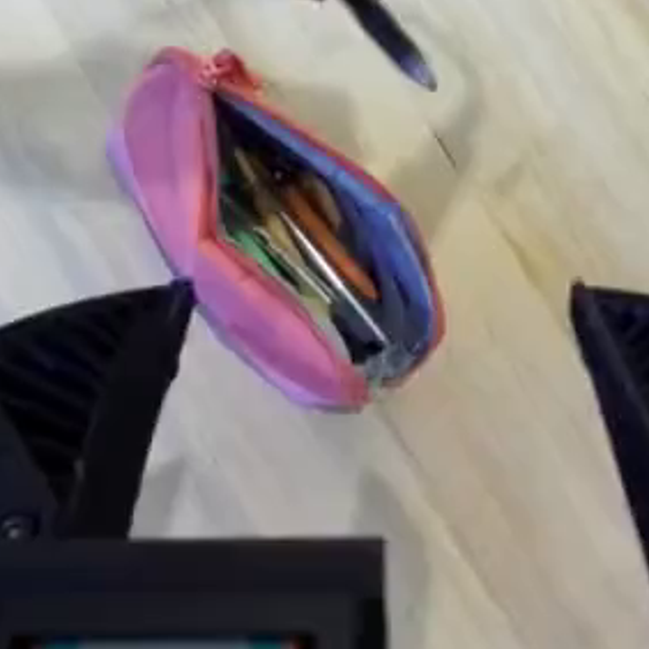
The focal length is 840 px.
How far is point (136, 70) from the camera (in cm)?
51.9
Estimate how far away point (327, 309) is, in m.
0.475
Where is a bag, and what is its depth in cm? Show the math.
Pixel: (288, 238)
Edge pixels: (132, 91), (411, 371)
Apparent size = sqrt((411 - 132)**2 + (371 - 91)**2) = 395 px
Actual size ~ 22.1 cm
Depth = focal length * actual size / apparent size = 840 * 22.1 / 395 = 47.0 cm
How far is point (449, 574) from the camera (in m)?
0.487
